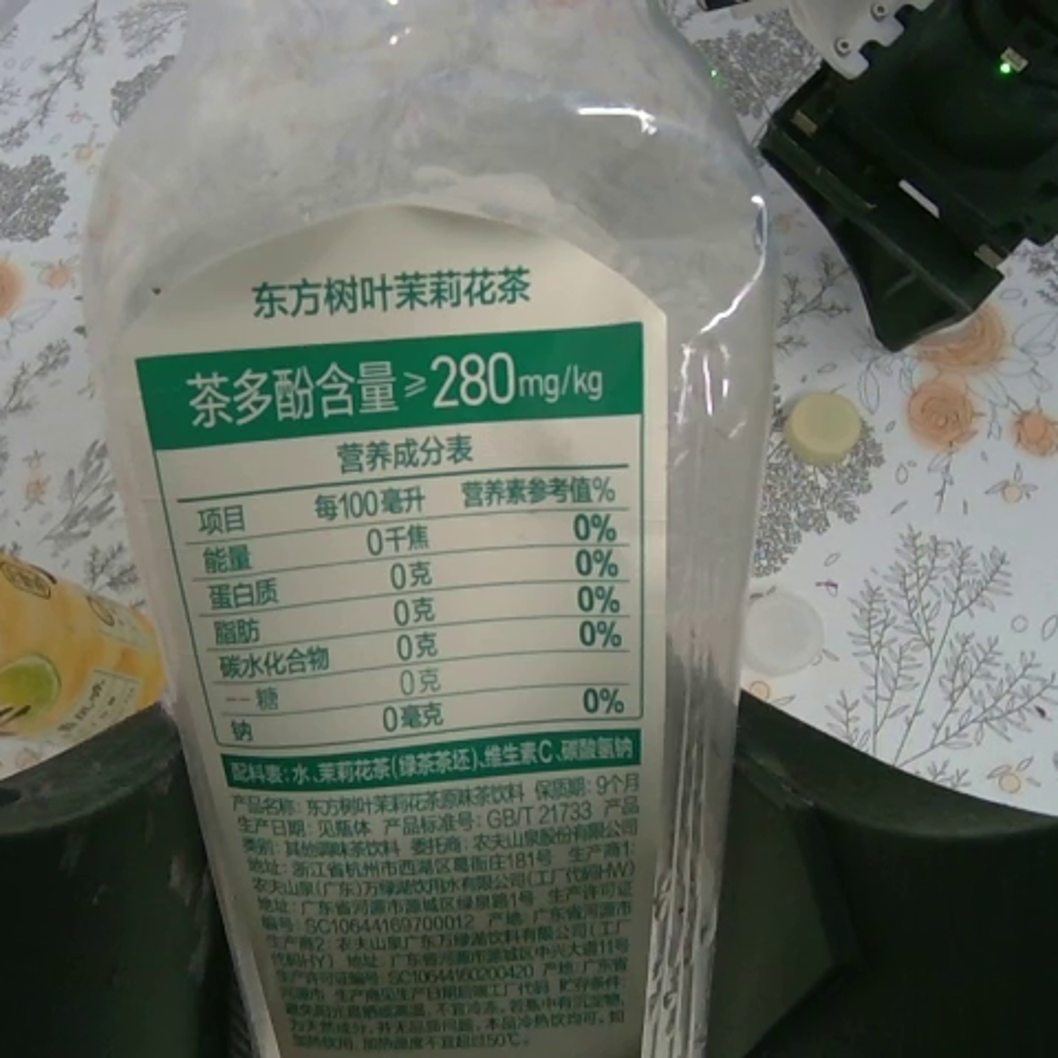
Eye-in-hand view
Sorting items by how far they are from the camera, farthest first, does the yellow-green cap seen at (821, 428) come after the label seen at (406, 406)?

No.

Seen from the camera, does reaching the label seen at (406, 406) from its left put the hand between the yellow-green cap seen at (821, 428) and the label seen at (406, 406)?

No.

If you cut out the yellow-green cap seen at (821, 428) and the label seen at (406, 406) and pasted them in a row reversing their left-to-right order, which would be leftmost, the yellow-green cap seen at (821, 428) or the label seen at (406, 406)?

The yellow-green cap.

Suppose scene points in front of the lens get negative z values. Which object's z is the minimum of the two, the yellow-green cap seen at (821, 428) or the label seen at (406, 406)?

The yellow-green cap.

